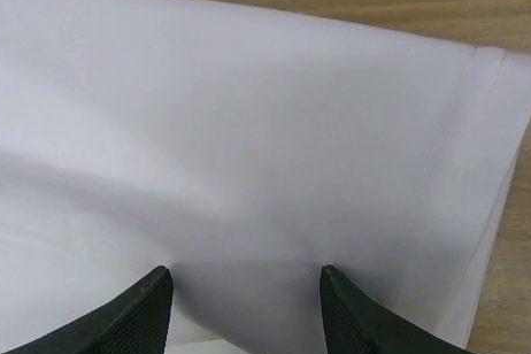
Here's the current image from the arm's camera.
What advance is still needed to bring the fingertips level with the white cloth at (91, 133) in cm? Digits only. 6.1
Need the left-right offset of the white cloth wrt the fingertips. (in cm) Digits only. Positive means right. -6.2
